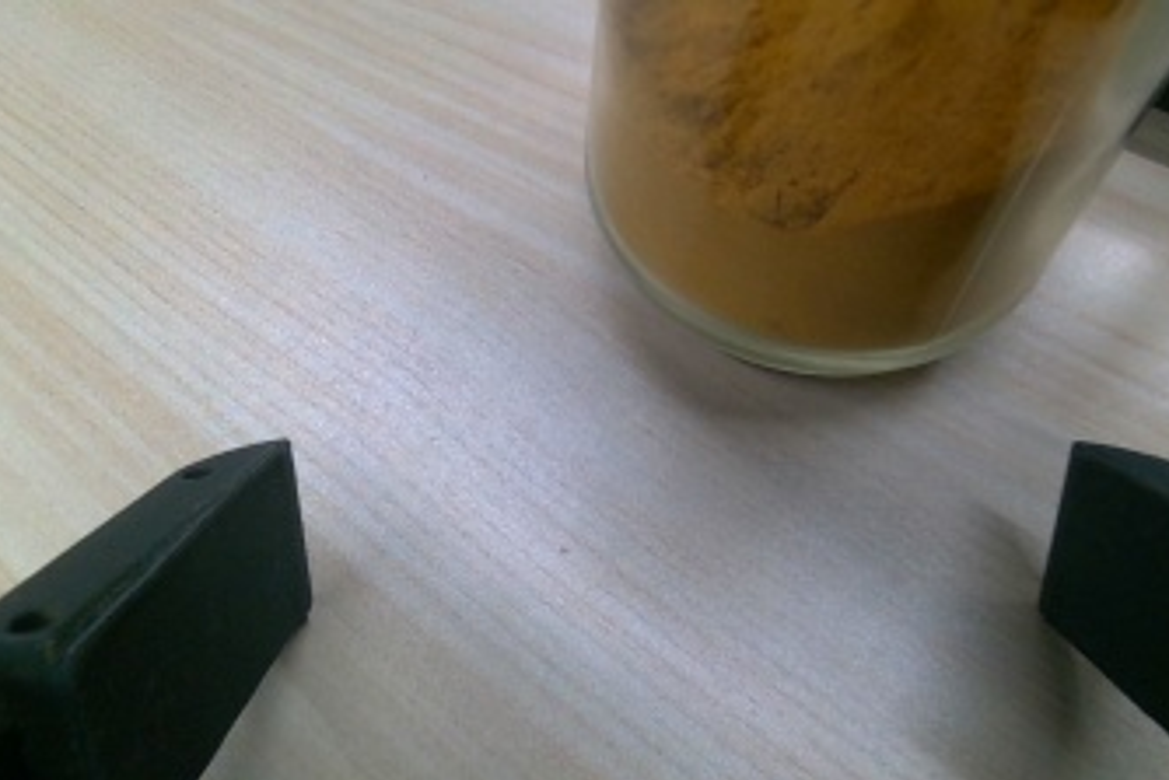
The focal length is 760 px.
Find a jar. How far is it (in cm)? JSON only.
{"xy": [855, 148], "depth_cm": 9.9}
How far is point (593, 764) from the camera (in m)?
0.109
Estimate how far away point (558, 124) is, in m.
0.170
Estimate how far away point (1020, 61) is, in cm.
8.5
